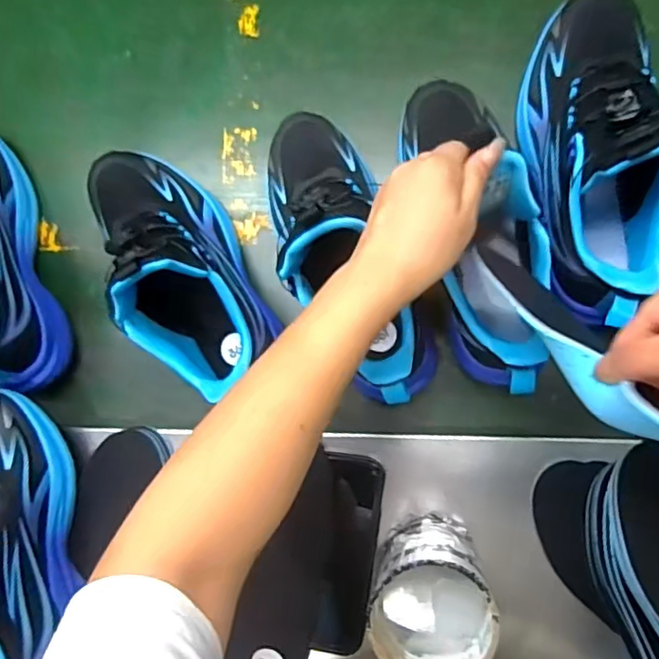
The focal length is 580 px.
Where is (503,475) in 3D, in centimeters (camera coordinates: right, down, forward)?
(18.6, 15.6, 60.0)

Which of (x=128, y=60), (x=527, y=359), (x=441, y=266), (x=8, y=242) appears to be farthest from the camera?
(x=128, y=60)

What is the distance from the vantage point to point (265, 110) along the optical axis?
1.820ft

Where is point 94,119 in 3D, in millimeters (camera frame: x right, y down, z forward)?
(-217, -191, 578)

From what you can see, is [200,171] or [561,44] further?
[200,171]

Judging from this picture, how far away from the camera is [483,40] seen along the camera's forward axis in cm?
52.2

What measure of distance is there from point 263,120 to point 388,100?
0.114 meters

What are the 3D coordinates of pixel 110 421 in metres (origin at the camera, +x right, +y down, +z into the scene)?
(-0.201, 0.087, 0.544)

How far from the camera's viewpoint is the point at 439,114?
0.472 m

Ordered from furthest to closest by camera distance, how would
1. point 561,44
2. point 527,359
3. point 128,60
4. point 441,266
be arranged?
point 128,60 → point 561,44 → point 527,359 → point 441,266

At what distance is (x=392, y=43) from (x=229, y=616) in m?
0.481

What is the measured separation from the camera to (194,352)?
47.7 centimetres

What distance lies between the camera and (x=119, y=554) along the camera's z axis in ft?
0.874

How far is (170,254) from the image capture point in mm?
404

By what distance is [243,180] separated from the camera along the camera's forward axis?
549mm

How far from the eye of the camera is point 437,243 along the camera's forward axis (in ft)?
1.071

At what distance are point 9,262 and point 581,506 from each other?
0.512 meters

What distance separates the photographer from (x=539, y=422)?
1.533ft

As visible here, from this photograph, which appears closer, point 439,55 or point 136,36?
point 439,55

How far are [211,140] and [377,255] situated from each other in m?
0.295

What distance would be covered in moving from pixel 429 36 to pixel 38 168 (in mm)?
380

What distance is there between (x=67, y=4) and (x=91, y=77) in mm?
80

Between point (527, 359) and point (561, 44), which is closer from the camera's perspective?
point (527, 359)
